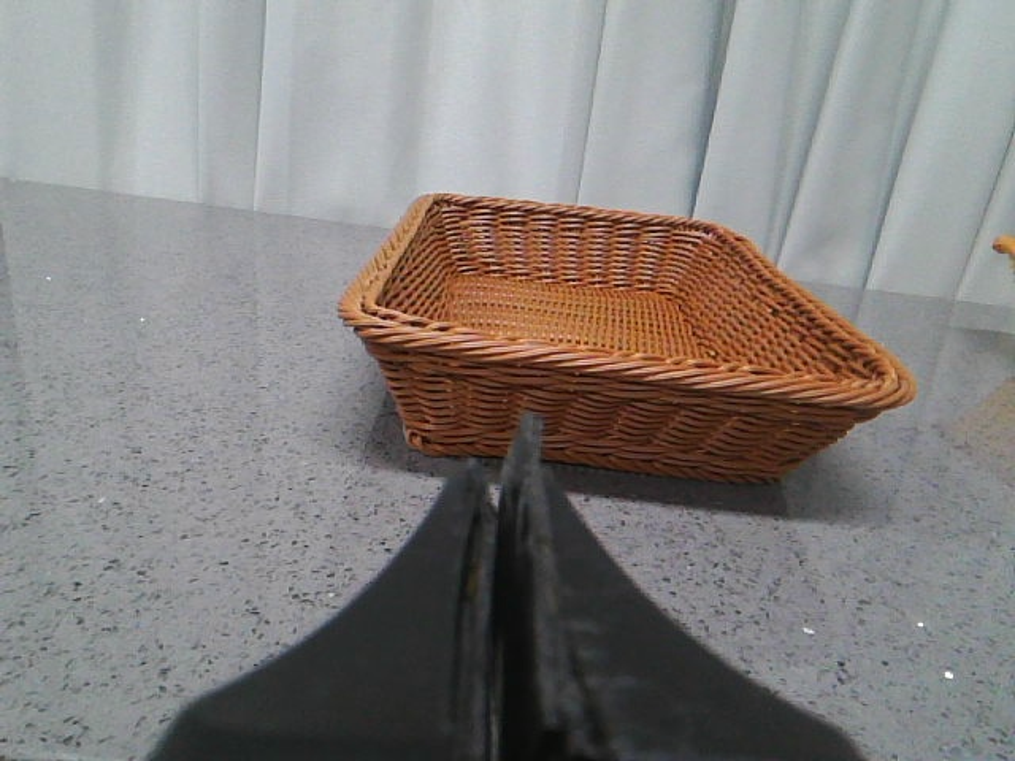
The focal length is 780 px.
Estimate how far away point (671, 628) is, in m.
0.075
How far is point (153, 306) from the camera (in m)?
0.489
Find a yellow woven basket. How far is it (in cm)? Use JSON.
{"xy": [741, 376], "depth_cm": 30.2}
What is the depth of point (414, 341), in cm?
29.5
